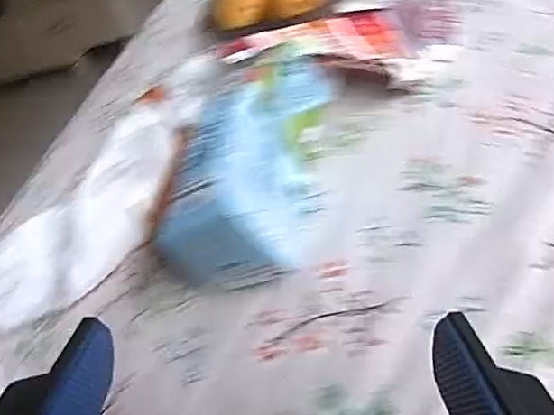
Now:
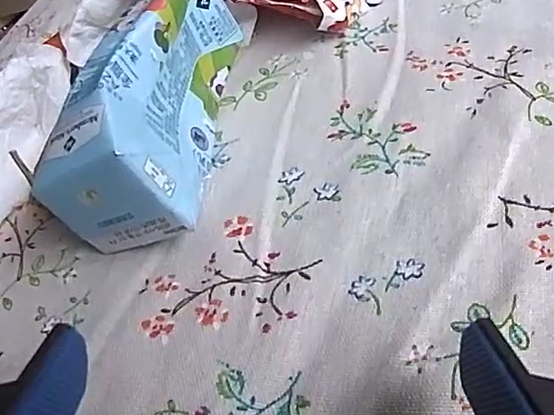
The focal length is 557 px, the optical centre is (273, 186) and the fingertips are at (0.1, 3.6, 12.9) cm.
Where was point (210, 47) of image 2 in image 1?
[301, 108]
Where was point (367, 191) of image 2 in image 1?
[437, 238]
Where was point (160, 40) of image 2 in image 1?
[262, 108]
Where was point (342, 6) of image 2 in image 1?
[414, 66]
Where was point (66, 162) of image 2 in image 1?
[188, 220]
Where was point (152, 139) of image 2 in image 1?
[259, 197]
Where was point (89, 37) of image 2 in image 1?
[189, 98]
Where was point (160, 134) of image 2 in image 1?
[264, 192]
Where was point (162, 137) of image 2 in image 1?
[266, 194]
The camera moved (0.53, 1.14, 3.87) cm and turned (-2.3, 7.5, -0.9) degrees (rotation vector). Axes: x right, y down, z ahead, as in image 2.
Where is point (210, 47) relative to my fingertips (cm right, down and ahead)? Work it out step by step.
In image 1: (301, 108)
Lens distortion: too large to triangulate
Depth by eye ≈ 25.0 cm
Right of the camera ≈ -2.9 cm
Down from the camera ≈ -6.4 cm
Offset = (right, down, depth) − fingertips = (-2.9, -6.4, 25.0) − (0.1, 3.6, 12.9) = (-3.0, -10.0, 12.1) cm
If I closed now, would that point be between the fingertips? no
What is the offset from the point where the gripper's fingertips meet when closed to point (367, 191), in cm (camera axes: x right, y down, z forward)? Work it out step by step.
In image 1: (437, 238)
Lens distortion: too large to triangulate
Depth by eye ≈ 18.7 cm
Right of the camera = (x − centre x) × depth ÷ focal length = (367 − 273) × 18.7 ÷ 557 = 3.2 cm
Down from the camera = (y − centre y) × depth ÷ focal length = (191 − 186) × 18.7 ÷ 557 = 0.2 cm
Offset = (right, down, depth) − fingertips = (3.2, 0.2, 18.7) − (0.1, 3.6, 12.9) = (3.1, -3.4, 5.8) cm
If I closed now, would that point be between the fingertips? no
